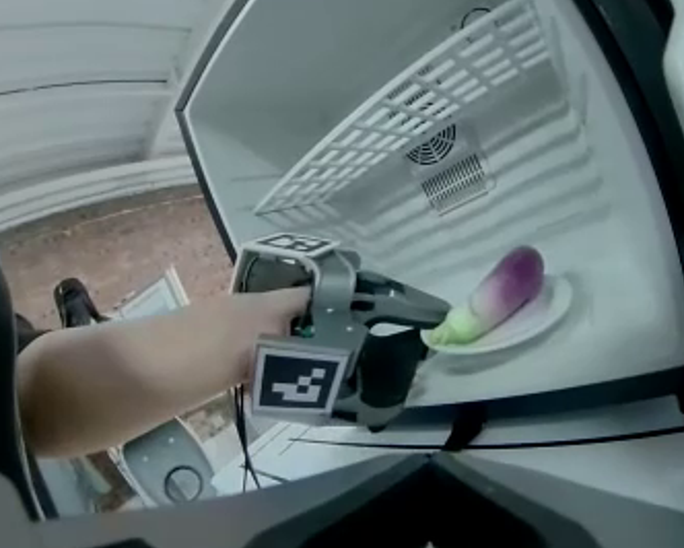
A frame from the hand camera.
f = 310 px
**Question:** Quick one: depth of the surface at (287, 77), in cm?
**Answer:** It's 37 cm away.

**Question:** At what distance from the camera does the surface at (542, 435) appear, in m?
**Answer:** Close to 0.19 m.

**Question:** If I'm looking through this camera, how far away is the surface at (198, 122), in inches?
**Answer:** Estimated at 15 in.

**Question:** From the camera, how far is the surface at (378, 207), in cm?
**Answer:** About 48 cm.

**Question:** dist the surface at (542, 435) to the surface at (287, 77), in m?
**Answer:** I get 0.47 m.

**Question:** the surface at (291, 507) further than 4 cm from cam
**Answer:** Yes

